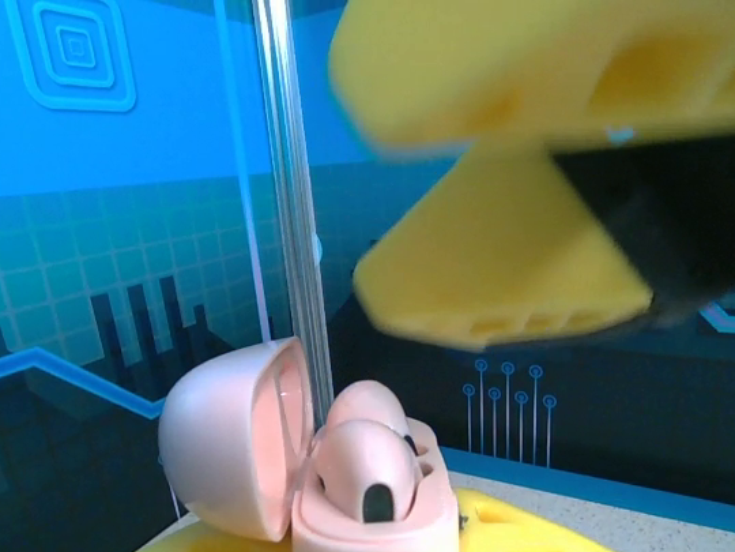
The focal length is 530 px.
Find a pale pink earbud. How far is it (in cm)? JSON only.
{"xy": [366, 469], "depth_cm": 5.9}
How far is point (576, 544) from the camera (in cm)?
6.8
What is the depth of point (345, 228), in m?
0.76
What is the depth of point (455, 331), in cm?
11.4
